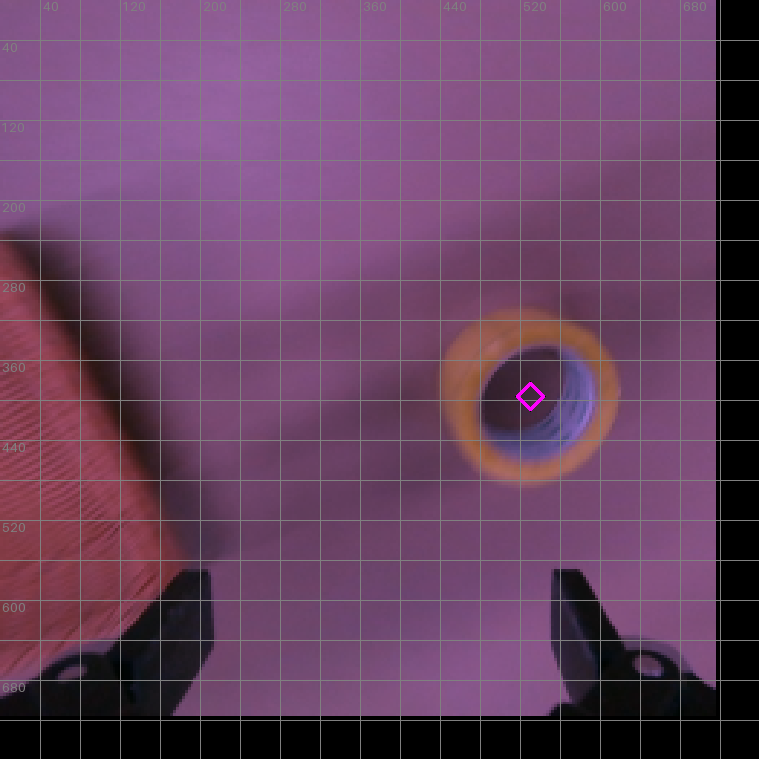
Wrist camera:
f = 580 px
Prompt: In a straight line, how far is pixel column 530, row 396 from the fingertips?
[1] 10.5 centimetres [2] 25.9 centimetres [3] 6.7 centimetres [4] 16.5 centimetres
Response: [2] 25.9 centimetres

